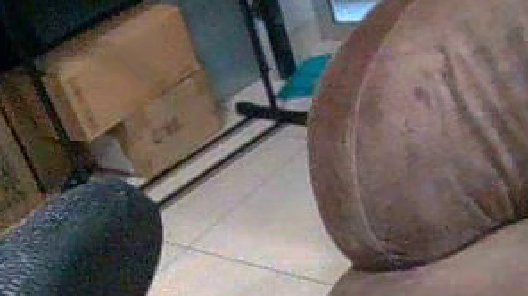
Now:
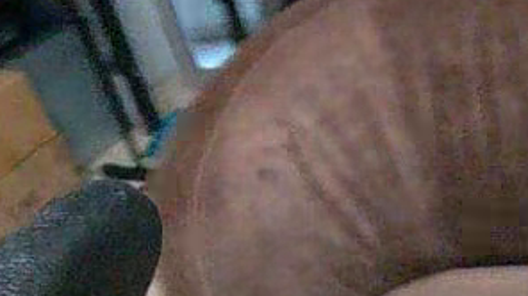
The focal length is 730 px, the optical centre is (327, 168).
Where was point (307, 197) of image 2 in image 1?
[456, 120]
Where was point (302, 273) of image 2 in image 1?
[443, 191]
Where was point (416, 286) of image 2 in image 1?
out of view
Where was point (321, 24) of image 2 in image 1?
out of view
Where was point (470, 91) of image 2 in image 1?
out of view
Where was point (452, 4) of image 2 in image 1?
out of view
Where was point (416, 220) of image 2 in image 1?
out of view
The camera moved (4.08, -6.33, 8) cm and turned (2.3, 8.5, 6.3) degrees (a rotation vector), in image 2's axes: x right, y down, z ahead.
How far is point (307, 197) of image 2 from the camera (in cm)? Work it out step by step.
Match in image 1: (456, 120)
Lens distortion: small
With the camera's turn undone = (456, 120) rotated by (-2.3, -8.5, -6.3) degrees = (342, 142)
Shift in y = 142 - 197 = -55 px
Pixels from centre = 142 - 168 = -26 px
Depth = (focal length * move down - pixels from centre * move ahead) / shift = (730 * (-6.33) - (-26) * 8) / (-55) = (-4620.9 - (-208)) / (-55) = -4412.9 / (-55) = 80.2 cm
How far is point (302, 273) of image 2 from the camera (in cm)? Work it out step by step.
Match in image 1: (443, 191)
Lens distortion: small
With the camera's turn undone = (443, 191) rotated by (-2.3, -8.5, -6.3) degrees = (337, 213)
Shift in y = 213 - 273 = -60 px
Pixels from centre = 213 - 168 = 45 px
Depth = (focal length * move down - pixels from centre * move ahead) / shift = (730 * (-6.33) - 45 * 8) / (-60) = (-4620.9 - 360) / (-60) = -4980.9 / (-60) = 83.0 cm
